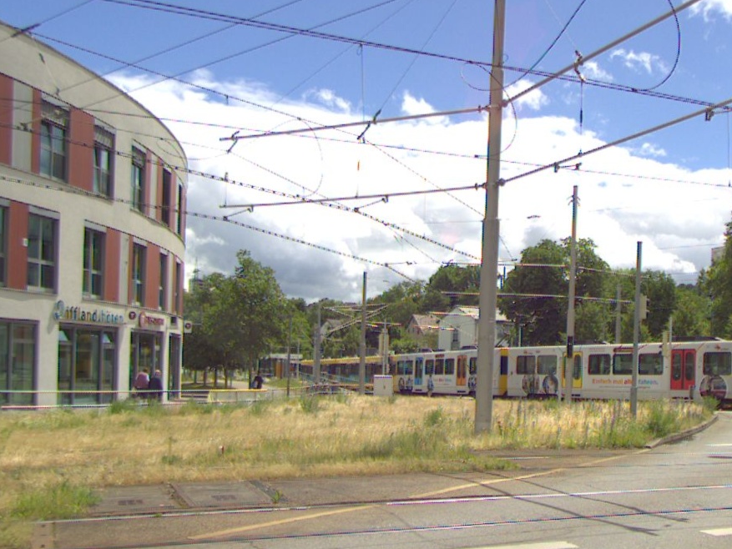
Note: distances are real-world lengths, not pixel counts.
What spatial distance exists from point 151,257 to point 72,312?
790 centimetres

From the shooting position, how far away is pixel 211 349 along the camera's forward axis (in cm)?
5327

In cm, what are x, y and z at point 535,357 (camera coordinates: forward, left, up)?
(4999, -1046, -493)

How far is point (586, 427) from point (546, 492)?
6.96 metres

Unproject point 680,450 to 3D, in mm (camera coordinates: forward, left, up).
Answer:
(14208, -5625, -3007)

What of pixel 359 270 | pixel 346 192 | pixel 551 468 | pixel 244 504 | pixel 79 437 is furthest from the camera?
pixel 359 270

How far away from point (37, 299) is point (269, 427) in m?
16.7

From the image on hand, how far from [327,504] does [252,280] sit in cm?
3797

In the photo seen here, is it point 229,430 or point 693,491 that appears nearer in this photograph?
point 693,491

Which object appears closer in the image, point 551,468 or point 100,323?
point 551,468

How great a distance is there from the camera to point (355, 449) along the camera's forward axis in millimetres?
13388

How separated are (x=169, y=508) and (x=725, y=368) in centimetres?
3782

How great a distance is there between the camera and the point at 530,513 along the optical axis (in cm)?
810

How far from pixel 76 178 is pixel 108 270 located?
3.99m

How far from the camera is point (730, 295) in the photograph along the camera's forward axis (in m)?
78.5

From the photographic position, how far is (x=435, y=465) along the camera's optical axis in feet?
38.4

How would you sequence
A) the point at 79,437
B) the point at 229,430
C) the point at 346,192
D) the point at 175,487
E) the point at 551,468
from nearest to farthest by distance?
1. the point at 175,487
2. the point at 551,468
3. the point at 79,437
4. the point at 229,430
5. the point at 346,192

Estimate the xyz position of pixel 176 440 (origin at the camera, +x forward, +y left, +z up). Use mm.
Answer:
(14542, 3350, -2836)

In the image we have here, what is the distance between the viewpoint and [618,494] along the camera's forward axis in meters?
9.28

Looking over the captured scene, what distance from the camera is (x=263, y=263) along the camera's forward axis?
4700 cm

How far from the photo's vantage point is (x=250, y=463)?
11330mm

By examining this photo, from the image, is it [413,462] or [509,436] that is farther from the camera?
[509,436]

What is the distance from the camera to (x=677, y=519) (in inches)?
313
